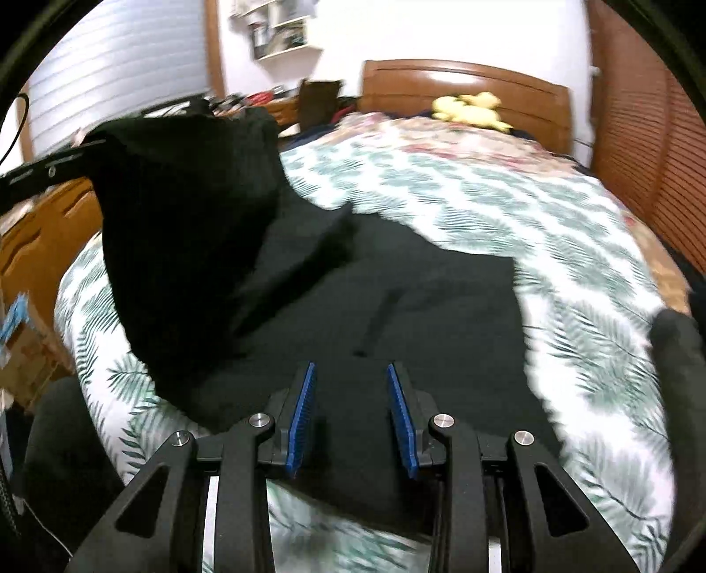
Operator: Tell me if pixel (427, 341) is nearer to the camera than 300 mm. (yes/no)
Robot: Yes.
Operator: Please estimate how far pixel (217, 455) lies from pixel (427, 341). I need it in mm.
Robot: 178 mm.
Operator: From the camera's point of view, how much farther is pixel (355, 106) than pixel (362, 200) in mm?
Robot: 1027 mm.
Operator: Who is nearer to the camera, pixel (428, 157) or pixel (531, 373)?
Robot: Pixel (531, 373).
